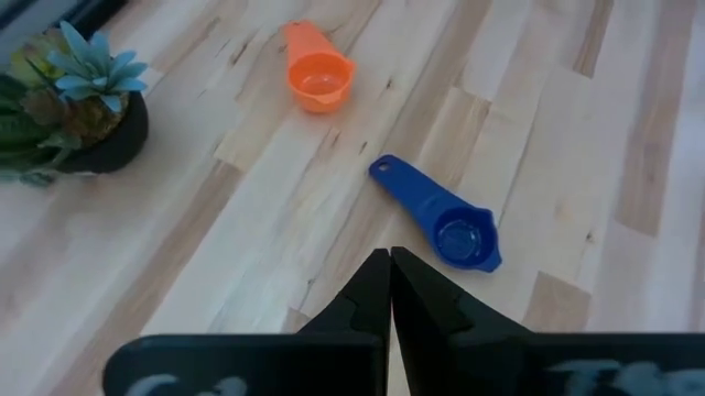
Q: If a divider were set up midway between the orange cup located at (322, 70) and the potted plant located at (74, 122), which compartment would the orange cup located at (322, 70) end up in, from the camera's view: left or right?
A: right
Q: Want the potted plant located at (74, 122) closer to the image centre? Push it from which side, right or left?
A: left
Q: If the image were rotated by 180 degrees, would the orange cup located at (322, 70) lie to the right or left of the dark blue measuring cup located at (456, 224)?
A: right
